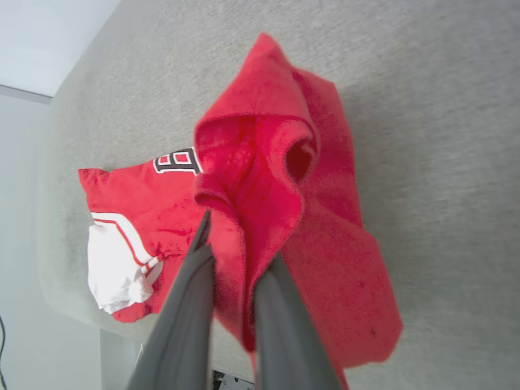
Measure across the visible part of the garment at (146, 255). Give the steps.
True size ≈ 15.9 cm
Opposite edges: (139, 165), (152, 312)
Apparent size = √((152 - 139)² + (312 - 165)²) = 148 px
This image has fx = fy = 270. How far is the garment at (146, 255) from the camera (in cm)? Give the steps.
Depth = focal length × true size / apparent size = 270 × 15.9 / 148 = 29.0 cm
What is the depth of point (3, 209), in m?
0.859
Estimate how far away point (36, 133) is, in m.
0.965
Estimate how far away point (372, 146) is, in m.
0.152
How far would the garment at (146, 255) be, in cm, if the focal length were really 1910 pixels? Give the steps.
Depth = focal length × true size / apparent size = 1910 × 15.9 / 148 = 205.2 cm
